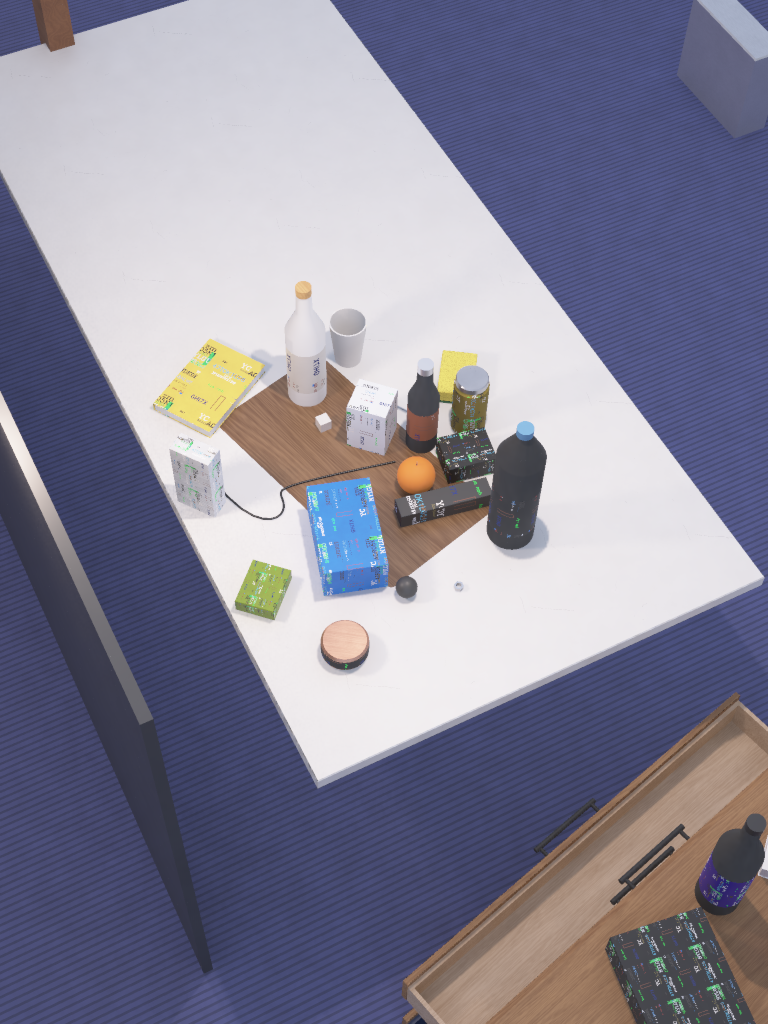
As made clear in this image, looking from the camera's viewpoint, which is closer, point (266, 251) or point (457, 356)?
point (457, 356)

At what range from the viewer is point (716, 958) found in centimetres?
244.3

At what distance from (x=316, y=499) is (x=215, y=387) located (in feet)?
1.210

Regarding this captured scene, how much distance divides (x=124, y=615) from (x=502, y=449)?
1.175m

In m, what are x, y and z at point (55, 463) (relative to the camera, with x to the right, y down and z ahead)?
(-0.786, -0.116, 3.675)

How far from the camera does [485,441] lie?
9.515ft

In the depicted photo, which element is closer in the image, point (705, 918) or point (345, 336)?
point (705, 918)

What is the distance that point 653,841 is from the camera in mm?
2934

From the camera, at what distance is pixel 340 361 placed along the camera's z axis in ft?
9.983

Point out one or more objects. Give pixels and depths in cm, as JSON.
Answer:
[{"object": "box", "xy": [347, 536], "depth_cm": 274.0}]

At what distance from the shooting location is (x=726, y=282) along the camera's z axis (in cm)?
404.0

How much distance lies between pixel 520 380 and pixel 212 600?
2.979ft

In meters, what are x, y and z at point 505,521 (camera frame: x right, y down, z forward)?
(0.218, 0.017, 2.750)

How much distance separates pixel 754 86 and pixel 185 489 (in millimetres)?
2252

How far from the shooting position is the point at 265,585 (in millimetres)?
2735

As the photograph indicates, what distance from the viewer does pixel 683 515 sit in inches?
113.00

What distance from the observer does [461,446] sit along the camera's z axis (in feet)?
9.490

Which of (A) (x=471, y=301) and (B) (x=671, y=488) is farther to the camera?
(A) (x=471, y=301)
